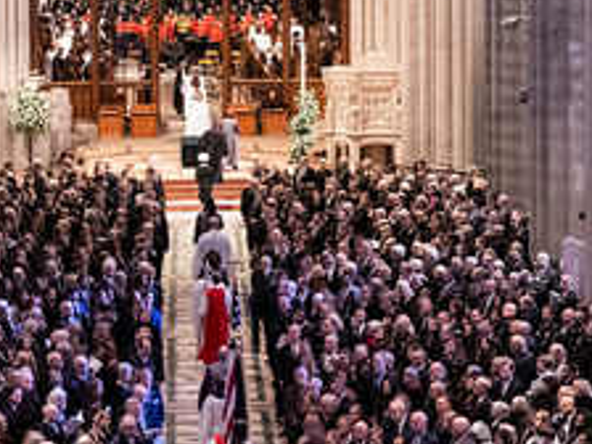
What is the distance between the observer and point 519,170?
33.8 meters

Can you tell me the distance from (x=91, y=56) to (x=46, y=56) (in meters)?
1.01

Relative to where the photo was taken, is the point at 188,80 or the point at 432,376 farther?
the point at 188,80

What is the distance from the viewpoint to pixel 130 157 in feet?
140

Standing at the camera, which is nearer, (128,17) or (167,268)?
(167,268)

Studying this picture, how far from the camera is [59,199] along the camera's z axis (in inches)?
1242

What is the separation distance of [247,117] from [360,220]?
49.7 feet

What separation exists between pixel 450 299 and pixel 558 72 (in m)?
5.36

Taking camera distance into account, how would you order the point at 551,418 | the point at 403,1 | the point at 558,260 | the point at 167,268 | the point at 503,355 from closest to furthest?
the point at 551,418, the point at 503,355, the point at 558,260, the point at 167,268, the point at 403,1

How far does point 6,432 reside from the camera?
19.2 m

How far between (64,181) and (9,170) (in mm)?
1026

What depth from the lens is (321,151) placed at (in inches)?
1623

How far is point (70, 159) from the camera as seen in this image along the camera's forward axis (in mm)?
41384

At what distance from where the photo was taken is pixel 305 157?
3910cm

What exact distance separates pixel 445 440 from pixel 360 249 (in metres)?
8.93

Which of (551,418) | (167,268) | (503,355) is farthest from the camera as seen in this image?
(167,268)

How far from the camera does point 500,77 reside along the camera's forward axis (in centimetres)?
3451

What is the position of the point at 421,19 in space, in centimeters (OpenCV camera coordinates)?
(222, -358, 3979)

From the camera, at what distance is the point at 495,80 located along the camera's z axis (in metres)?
34.6

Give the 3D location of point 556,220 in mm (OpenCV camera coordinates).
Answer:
(3370, -22, 29381)

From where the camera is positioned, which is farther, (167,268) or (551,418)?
(167,268)

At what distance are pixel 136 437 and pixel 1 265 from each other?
10.1 meters

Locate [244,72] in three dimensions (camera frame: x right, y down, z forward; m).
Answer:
(-1.09, -3.16, 47.28)
